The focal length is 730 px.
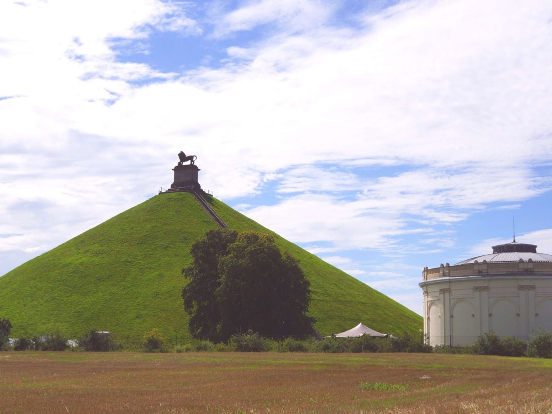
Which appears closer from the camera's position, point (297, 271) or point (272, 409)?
point (272, 409)

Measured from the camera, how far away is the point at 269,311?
65689 mm

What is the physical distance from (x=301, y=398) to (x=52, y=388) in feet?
30.7

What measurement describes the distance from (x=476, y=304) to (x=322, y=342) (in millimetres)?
17805

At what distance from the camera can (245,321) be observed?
65.2m

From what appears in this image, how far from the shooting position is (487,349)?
54.0 meters

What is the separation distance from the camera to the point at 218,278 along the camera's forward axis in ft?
227

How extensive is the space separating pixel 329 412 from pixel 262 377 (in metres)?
12.4

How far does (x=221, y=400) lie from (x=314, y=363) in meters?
18.9

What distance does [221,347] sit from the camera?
58107 mm

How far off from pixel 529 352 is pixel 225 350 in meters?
22.8

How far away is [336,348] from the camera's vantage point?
56.5 m

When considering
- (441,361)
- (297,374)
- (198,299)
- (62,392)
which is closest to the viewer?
(62,392)

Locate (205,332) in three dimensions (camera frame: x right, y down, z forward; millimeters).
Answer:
(-6678, 11838, 68686)

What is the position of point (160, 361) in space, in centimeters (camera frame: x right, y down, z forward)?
(-677, 910, 4268)

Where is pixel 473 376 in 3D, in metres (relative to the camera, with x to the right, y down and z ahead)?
(7.99, 6.88, 29.69)

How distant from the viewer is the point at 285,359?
143ft

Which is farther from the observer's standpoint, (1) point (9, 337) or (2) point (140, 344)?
(1) point (9, 337)

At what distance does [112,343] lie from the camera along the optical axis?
6004 cm

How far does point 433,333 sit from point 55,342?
3537 centimetres

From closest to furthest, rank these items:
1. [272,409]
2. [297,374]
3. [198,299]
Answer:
[272,409]
[297,374]
[198,299]

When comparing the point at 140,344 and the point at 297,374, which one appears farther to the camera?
the point at 140,344

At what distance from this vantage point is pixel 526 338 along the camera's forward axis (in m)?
64.4
